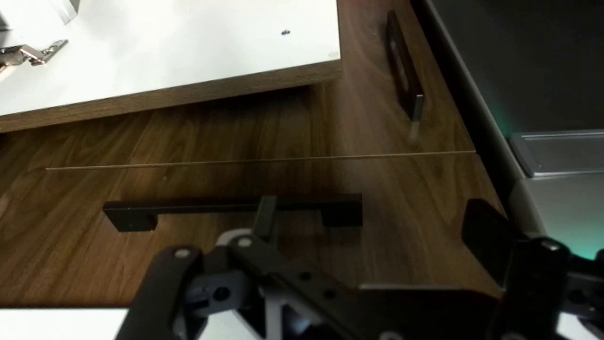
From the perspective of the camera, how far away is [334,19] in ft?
1.069

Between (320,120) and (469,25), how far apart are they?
26.5cm

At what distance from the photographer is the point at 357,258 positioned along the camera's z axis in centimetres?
27.2

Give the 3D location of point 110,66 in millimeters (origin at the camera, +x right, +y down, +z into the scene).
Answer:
(-204, -110, 364)

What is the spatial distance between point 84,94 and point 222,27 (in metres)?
0.151

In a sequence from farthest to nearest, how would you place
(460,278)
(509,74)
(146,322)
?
(509,74), (460,278), (146,322)

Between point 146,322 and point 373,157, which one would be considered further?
point 373,157

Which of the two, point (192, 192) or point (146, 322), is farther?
point (192, 192)

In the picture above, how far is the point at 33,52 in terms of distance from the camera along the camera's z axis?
1.370ft

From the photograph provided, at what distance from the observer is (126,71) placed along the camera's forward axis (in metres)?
0.346

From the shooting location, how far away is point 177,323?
0.081m

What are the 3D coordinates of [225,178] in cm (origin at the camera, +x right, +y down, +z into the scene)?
(-7.9, 0.7, 34.7)

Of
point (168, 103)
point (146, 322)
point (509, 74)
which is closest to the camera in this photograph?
point (146, 322)

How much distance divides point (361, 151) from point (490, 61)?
20.3 centimetres

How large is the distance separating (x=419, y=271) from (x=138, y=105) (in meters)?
0.279

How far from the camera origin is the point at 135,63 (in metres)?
0.357

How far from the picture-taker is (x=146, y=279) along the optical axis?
9.6 cm

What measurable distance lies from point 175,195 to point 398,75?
1.002 feet

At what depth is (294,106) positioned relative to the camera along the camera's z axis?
420 millimetres

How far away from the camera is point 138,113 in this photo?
17.38 inches

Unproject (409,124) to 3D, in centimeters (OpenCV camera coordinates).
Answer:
(11.4, -5.1, 37.7)

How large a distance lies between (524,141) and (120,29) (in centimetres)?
47.7
